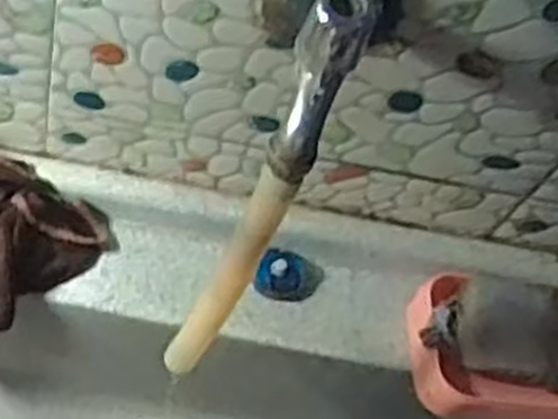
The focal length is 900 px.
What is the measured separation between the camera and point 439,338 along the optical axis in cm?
58.8

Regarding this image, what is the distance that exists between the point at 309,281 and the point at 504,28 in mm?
225

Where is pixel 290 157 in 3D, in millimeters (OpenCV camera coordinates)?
(3, -24, 414)

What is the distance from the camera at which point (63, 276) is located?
0.576m

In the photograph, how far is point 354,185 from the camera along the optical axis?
599 mm

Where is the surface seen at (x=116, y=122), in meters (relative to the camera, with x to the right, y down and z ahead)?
(-0.102, -0.055, 0.553)

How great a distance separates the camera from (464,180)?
585mm

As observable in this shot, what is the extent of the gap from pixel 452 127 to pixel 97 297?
0.789 ft

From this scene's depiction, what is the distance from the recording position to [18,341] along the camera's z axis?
68.2cm

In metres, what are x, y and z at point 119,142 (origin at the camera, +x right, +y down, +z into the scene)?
(-0.103, -0.043, 0.571)

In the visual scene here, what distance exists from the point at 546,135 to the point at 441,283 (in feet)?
0.405

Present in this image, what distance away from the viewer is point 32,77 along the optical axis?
518 millimetres

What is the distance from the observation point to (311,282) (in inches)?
24.67

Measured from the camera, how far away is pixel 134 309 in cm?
58.4

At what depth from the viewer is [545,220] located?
61.9 centimetres
